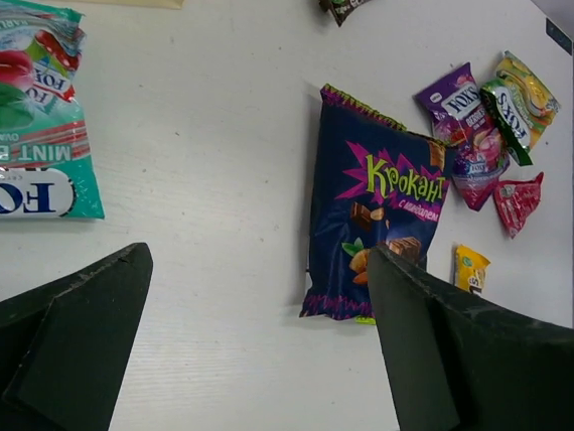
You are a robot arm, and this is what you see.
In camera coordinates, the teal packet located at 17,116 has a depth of 0.24 m.
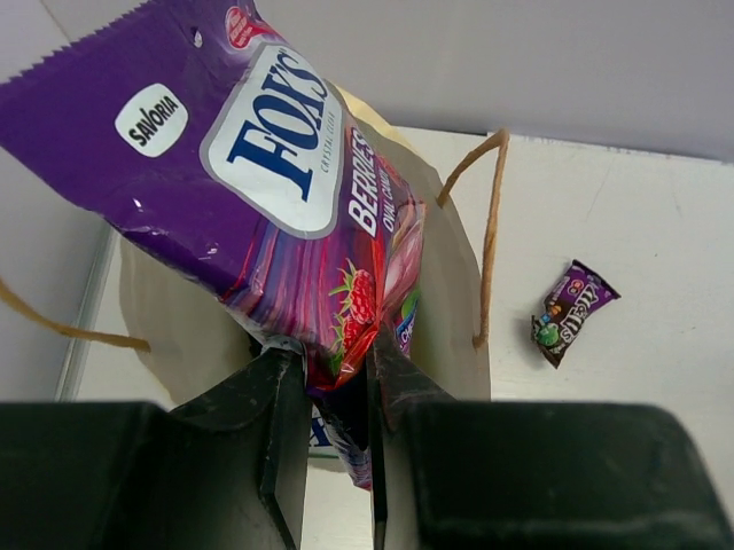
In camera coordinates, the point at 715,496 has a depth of 0.03 m.
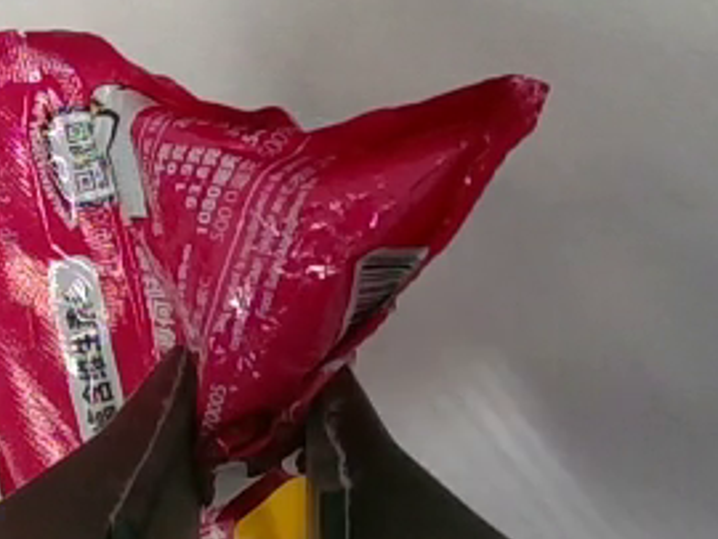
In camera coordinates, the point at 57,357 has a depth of 0.15 m.
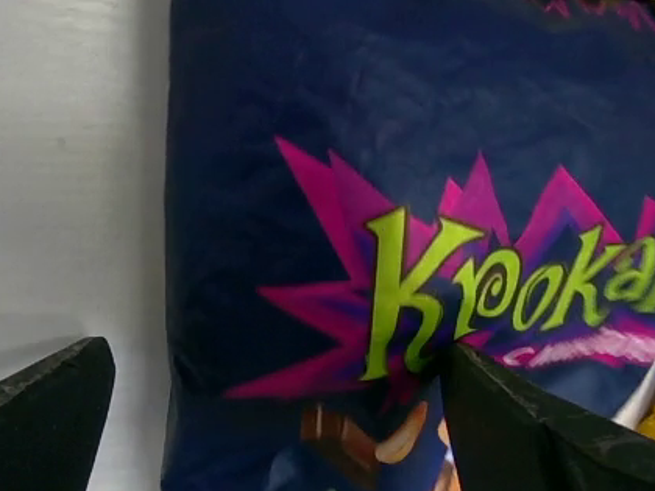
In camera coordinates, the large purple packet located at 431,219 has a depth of 0.12 m.
